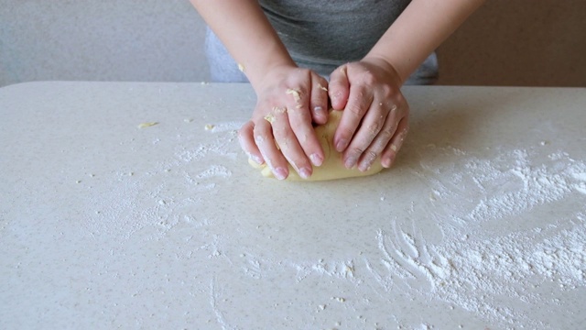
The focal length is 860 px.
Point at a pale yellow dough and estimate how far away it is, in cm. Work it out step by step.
Position in the image: (330, 158)
Endpoints: (253, 166), (379, 158)
Size in pixels = √((379 − 253)² + (166 − 158)²) = 126 px
Real size ≈ 17.0 cm
Depth = focal length × real size ÷ size in pixels = 860 × 17.0 ÷ 126 = 116.0 cm
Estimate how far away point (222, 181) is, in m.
1.18
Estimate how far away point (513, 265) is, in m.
1.04
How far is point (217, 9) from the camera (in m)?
1.28
